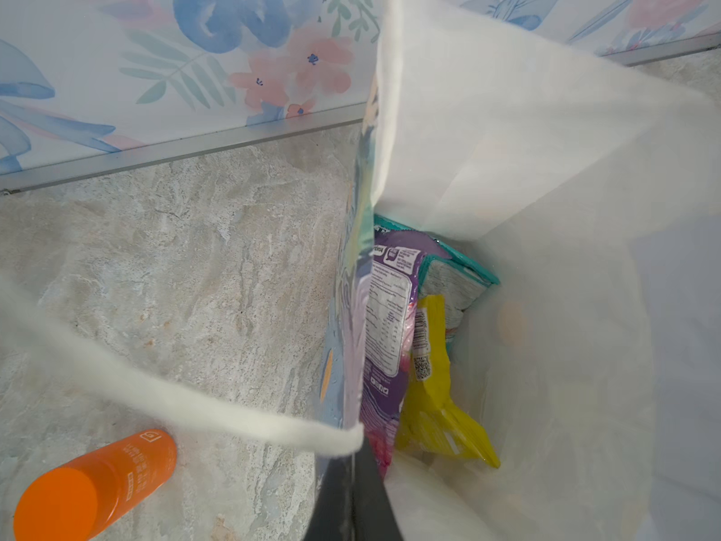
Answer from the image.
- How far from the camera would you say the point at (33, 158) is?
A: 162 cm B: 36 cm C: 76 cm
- B
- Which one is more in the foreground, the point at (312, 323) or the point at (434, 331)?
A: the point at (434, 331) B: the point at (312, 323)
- A
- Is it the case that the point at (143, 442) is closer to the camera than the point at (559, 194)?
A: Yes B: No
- B
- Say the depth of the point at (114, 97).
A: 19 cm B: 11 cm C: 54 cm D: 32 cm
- D
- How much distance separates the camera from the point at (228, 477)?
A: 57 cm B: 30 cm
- B
